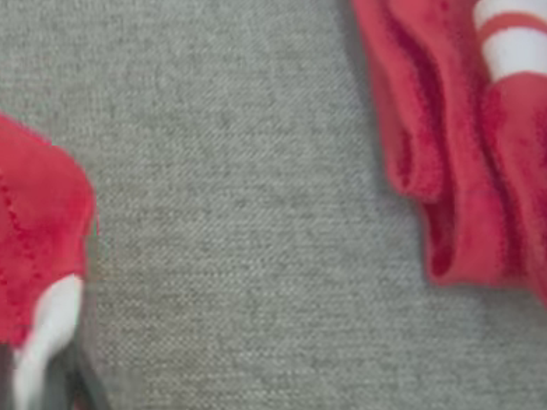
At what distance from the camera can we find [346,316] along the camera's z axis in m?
0.123

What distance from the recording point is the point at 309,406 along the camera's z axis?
113 millimetres

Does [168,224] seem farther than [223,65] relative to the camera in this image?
No

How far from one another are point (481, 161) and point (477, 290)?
0.022 meters

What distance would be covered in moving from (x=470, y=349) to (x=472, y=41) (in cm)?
5.6

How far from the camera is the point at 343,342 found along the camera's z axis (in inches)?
4.75

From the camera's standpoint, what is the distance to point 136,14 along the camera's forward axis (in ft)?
0.507

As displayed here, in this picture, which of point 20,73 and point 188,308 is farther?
point 20,73

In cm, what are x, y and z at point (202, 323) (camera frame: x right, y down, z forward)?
(-1.1, 1.9, 11.6)

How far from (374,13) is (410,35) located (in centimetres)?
1.0

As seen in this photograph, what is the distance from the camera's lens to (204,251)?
12.4 cm

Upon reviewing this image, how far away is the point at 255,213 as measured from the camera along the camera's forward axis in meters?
0.131

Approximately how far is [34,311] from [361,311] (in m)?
0.056

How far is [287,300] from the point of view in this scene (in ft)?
0.402

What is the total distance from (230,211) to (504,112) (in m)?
0.046

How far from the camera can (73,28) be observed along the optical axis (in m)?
0.149

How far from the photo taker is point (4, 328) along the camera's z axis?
10.1 centimetres

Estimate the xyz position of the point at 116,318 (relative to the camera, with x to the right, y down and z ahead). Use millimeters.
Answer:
(-25, 18, 113)

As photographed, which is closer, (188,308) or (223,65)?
(188,308)

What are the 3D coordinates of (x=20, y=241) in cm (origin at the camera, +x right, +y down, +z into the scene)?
(-3.9, 0.4, 10.3)
